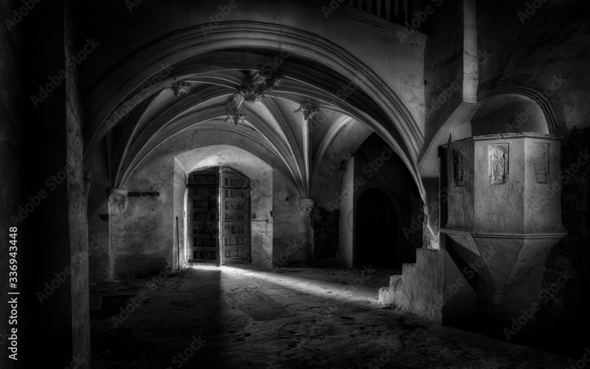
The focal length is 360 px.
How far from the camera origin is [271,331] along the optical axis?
17.1 ft

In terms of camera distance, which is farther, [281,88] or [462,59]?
[281,88]

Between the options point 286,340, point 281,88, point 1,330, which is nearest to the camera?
point 1,330

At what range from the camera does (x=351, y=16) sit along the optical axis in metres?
5.77

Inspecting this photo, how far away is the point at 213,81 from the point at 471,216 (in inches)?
205

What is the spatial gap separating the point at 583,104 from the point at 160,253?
9451mm

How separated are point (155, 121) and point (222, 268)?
192 inches

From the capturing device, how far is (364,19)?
5.88 meters

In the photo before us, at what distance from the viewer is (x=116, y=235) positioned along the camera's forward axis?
9.34 meters

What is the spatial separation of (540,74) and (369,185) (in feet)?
22.5

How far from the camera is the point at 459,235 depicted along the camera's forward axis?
5.02 metres

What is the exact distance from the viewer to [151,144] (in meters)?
9.48

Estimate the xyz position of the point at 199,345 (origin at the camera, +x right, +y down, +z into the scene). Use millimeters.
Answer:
(-1215, 2041, 4605)

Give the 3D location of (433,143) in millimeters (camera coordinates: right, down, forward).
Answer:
(2292, -684, 6020)

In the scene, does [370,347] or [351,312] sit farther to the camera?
[351,312]

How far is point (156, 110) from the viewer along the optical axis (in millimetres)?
8648

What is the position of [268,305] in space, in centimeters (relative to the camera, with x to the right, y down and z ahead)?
(-48, 221, 665)

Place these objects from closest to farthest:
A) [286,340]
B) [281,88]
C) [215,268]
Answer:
[286,340] → [281,88] → [215,268]

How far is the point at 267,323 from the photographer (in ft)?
18.2

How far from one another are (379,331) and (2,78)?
5.05 m

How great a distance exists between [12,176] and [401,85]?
554 centimetres

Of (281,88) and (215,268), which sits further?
(215,268)

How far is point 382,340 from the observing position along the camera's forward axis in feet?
15.9
